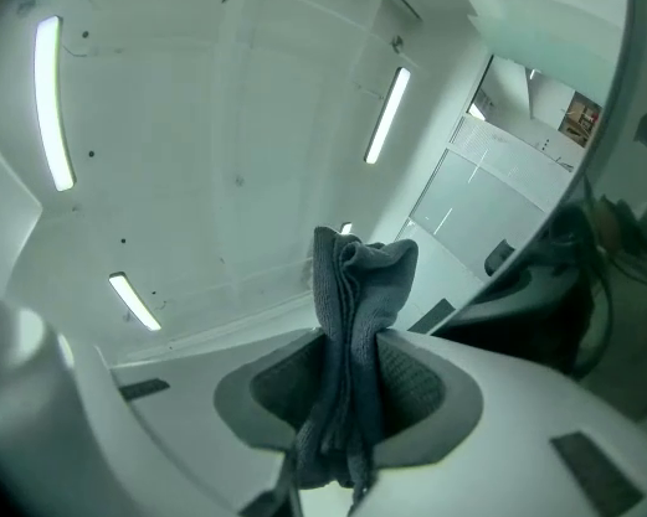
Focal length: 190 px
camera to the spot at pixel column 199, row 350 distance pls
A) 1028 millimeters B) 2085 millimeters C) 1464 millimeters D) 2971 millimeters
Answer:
D
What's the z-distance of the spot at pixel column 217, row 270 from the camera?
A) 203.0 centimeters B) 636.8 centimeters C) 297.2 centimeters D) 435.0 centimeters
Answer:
C
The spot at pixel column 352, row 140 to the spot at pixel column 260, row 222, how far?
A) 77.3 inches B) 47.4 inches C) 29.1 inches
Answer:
A
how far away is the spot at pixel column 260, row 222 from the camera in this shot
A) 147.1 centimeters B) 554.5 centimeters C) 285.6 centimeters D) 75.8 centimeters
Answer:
C
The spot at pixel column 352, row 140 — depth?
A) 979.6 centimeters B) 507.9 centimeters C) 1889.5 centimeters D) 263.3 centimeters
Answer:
D
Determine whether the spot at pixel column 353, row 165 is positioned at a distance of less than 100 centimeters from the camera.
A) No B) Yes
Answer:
A
